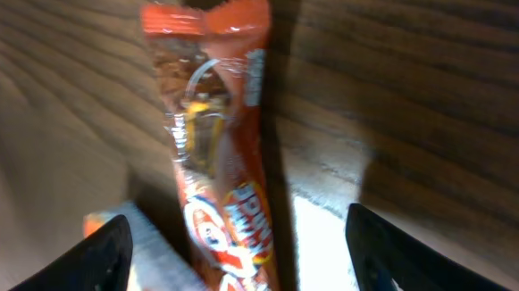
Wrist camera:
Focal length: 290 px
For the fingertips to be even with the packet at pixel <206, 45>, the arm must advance 0.027 meters.
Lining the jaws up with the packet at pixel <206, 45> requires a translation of 0.008 meters left and 0.057 meters up.
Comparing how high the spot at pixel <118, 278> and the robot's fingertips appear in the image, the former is lower.
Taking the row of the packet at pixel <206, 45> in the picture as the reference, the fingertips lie below it.
